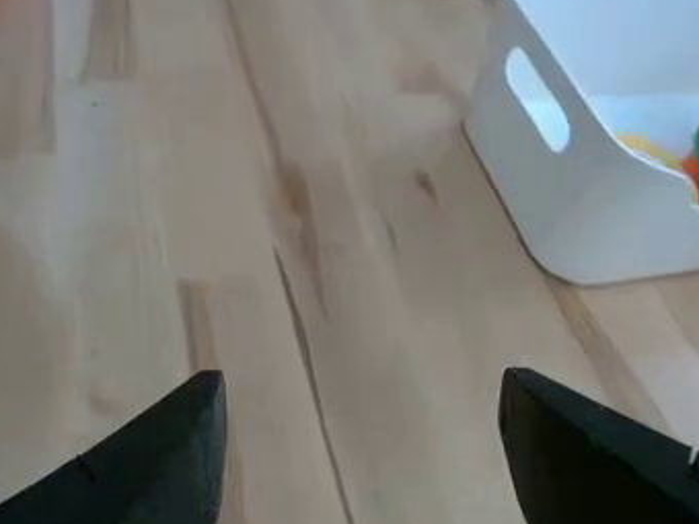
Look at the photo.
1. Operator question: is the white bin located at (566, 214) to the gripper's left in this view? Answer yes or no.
No.
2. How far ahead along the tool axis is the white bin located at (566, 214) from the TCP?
0.181 m.
